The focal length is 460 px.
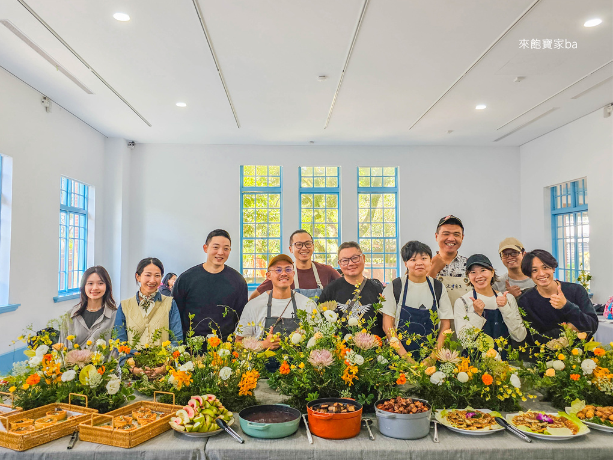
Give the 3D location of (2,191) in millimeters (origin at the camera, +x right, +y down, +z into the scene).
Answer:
(-3327, -421, 5034)

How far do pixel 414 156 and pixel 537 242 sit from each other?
2.58 metres

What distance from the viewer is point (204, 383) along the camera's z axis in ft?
6.79

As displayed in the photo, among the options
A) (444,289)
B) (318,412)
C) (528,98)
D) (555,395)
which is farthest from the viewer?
(528,98)

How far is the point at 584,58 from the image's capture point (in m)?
4.66

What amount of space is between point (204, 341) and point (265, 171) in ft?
21.2

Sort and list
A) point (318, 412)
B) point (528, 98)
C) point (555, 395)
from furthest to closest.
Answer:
1. point (528, 98)
2. point (555, 395)
3. point (318, 412)

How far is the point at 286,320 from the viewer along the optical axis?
2.83 m

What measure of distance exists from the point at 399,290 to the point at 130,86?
4.31 meters

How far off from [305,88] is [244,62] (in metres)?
0.97

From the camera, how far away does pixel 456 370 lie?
2048 mm

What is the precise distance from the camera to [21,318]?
5.27 metres

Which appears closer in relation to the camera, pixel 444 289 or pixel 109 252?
pixel 444 289

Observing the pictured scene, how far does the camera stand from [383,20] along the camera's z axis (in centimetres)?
394

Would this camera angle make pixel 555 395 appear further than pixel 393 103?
No

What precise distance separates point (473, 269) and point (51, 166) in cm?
543

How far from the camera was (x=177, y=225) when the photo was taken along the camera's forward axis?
8.17 m

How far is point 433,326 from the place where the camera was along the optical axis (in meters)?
2.66

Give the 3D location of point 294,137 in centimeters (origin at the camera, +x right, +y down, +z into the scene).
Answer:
(-20, -156, 776)

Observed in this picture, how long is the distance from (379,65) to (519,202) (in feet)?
16.3

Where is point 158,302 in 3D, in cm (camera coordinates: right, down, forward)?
(-93, 46, 290)

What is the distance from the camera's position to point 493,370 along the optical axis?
207 cm

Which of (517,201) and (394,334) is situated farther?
(517,201)
